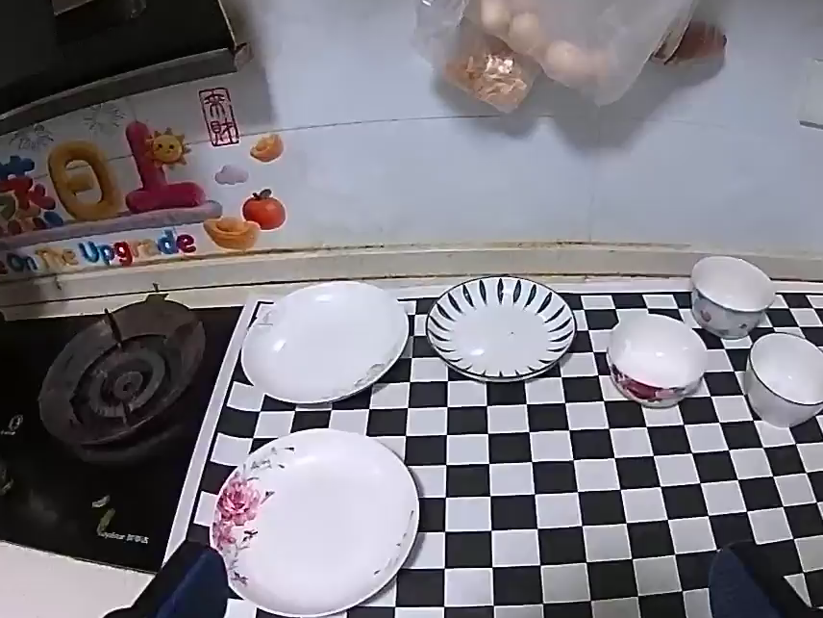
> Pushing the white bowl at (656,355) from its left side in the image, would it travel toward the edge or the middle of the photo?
the edge
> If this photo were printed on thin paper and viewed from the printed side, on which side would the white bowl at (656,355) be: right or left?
right
